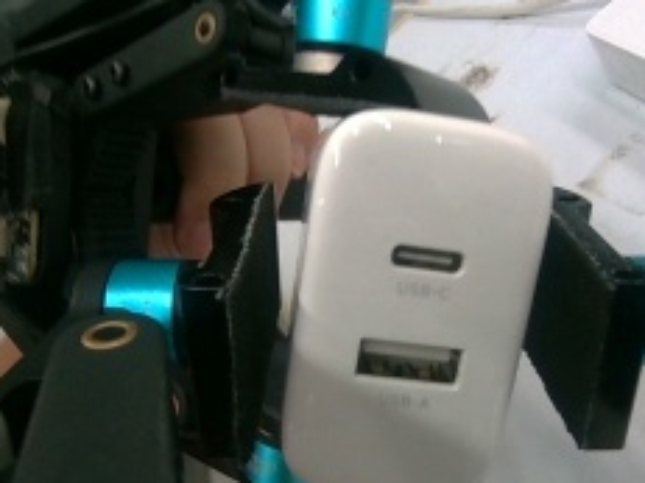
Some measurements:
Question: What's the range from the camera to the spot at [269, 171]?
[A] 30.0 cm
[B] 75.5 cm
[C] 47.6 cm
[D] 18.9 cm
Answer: D

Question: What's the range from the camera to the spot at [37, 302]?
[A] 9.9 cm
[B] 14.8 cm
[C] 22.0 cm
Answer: B

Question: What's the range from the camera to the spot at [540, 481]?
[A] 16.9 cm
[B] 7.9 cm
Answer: A

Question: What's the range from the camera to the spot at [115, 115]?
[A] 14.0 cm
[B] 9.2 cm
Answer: A

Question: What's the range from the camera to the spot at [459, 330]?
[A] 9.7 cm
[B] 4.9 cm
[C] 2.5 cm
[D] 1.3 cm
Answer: A

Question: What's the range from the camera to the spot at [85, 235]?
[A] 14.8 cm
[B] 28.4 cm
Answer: A

